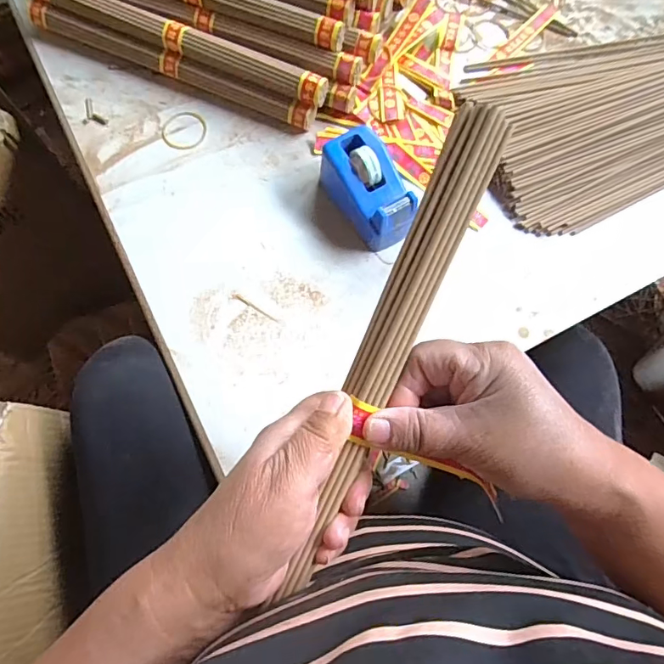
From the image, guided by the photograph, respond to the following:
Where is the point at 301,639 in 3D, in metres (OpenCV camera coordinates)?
(-0.012, 0.123, 0.193)

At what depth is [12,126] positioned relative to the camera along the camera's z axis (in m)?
0.539

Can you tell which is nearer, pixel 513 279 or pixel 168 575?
pixel 168 575

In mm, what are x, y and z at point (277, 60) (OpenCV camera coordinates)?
(-53, -262, 465)

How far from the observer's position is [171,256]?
44.0 centimetres

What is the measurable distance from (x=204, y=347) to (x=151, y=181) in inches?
7.08

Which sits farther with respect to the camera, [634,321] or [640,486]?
[634,321]

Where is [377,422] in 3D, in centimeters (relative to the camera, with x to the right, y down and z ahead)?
(2.2, 4.3, 23.1)

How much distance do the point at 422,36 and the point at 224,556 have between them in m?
0.536

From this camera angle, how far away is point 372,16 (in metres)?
0.479

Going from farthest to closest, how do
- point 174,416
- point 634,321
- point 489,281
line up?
1. point 634,321
2. point 489,281
3. point 174,416

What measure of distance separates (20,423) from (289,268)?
10.85 inches

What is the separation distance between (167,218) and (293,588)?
34.4 centimetres

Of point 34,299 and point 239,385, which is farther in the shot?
point 34,299

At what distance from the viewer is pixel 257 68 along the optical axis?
1.538 feet

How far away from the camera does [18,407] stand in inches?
17.00

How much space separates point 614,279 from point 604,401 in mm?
115

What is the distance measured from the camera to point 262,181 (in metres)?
0.475

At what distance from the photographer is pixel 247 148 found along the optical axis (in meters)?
0.487

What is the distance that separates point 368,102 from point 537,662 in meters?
0.481

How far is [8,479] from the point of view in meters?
0.405

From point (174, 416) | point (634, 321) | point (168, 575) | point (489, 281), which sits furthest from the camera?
point (634, 321)

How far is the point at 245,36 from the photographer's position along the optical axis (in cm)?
48.1
